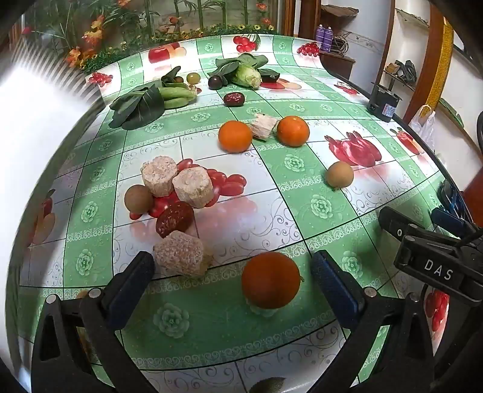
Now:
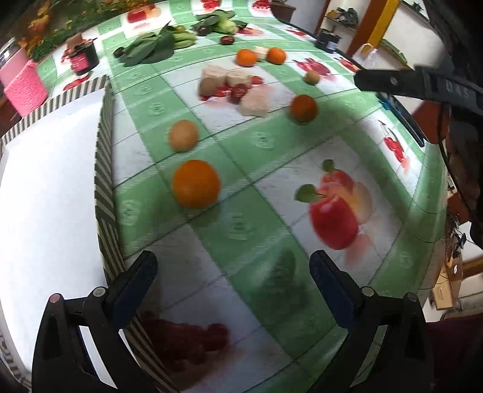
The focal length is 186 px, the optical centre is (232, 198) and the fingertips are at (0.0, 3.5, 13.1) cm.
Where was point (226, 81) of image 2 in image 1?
[172, 188]
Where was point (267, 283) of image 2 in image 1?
out of view
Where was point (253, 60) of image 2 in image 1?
[245, 140]
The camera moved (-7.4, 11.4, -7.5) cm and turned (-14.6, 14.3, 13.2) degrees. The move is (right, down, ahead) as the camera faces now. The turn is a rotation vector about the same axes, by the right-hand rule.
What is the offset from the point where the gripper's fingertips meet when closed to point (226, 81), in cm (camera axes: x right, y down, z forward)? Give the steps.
Same point in image 1: (172, 188)
Lens distortion: noticeable, but triangulation still works here
With the camera's turn undone = (172, 188) rotated by (14.6, -14.3, -13.2) degrees = (104, 157)
Disparity in x = 104 - 226 = -122 px
Pixels from centre = 104 - 232 = -128 px
Depth = (focal length × move right - pixels from centre × move ahead) / disparity = (186 × (-7.4) - (-128) × (-7.5)) / (-122) = (-1376.4 - 960) / (-122) = -2336.4 / (-122) = 19.2 cm
Right of the camera ≈ -0.7 cm
Down from the camera ≈ -14.0 cm
Offset = (right, down, depth) - fingertips = (-0.7, -14.0, 19.2) - (0.0, 3.5, 13.1) = (-0.7, -17.5, 6.1) cm
Is that point where the fingertips would close? no
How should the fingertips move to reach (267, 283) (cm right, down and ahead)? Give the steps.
Same point in image 1: out of view, so can't triangulate
Estimated depth ≈ 12.2 cm
Right of the camera ≈ 2.5 cm
Down from the camera ≈ 6.1 cm
Offset = (right, down, depth) - fingertips = (2.5, 6.1, 12.2) - (0.0, 3.5, 13.1) = (2.5, 2.6, -0.9) cm
Is that point where the fingertips would close? no
